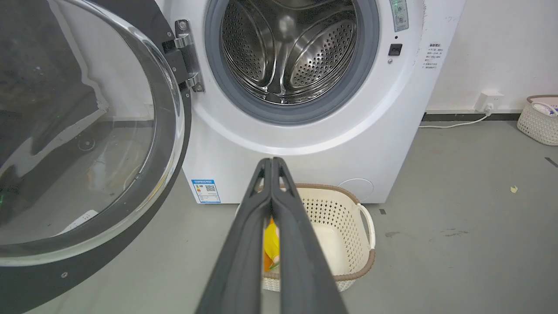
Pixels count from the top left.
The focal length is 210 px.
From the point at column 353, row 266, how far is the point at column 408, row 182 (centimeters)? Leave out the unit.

43.6

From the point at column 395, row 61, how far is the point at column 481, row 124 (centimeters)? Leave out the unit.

101.3

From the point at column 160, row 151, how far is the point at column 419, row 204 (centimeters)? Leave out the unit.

77.0

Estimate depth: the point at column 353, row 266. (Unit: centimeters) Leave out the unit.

50.1

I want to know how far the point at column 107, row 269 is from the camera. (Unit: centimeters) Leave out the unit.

57.3

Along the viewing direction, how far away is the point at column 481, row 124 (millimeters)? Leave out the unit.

1031

